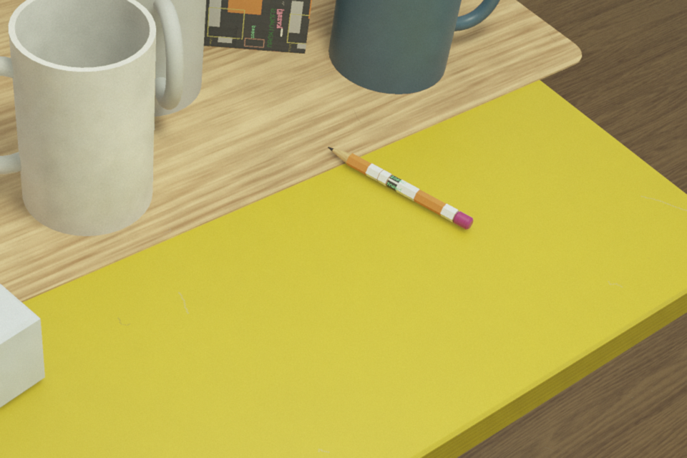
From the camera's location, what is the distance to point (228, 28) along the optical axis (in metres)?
0.772

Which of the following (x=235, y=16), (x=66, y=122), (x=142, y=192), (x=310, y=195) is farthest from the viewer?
(x=235, y=16)

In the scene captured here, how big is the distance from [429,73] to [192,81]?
15.5 cm

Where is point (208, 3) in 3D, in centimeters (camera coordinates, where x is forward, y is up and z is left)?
(75.8, 14.4, 8.6)

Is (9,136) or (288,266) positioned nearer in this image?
(288,266)

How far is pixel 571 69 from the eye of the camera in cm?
210.6

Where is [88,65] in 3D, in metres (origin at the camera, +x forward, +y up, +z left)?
(0.651, 0.090, 0.140)

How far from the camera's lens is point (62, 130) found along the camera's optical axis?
595 mm

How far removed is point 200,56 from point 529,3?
5.290 ft

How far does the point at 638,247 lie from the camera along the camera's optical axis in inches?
27.52

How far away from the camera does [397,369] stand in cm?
61.0

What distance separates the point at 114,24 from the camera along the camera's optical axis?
24.81 inches

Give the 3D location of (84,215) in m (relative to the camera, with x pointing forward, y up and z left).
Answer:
(0.636, 0.007, 0.139)

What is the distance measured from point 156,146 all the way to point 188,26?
74 millimetres

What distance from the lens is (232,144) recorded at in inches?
28.21

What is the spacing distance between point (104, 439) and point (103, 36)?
21.8 cm

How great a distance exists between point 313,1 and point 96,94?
0.950 ft

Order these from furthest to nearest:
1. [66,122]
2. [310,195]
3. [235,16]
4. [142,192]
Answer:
1. [235,16]
2. [310,195]
3. [142,192]
4. [66,122]

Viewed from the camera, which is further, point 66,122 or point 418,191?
point 418,191

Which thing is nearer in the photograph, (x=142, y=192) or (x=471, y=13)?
(x=142, y=192)

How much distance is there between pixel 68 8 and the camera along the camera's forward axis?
623 mm

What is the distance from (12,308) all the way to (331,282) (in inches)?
7.04

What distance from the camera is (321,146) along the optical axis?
2.381 ft
